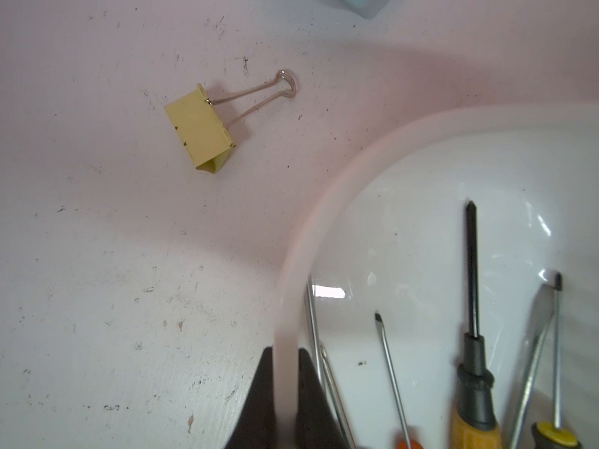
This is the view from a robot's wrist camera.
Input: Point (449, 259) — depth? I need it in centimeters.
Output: 14.4 cm
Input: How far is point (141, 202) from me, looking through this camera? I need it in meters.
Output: 0.191 m
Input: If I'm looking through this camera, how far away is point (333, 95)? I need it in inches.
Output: 7.8 in
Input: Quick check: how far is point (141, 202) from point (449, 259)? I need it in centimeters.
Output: 21.5 cm
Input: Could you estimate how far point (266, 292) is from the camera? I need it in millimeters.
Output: 184 mm
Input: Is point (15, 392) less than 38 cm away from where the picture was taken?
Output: yes
